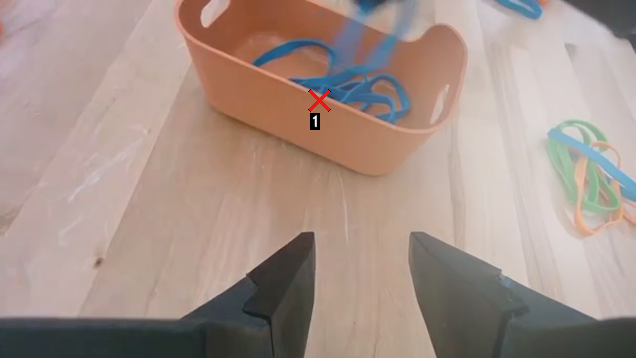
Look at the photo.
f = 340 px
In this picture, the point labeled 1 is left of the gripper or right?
left
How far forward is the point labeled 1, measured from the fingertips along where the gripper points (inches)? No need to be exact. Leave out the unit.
3
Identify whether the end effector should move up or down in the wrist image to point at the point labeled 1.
up
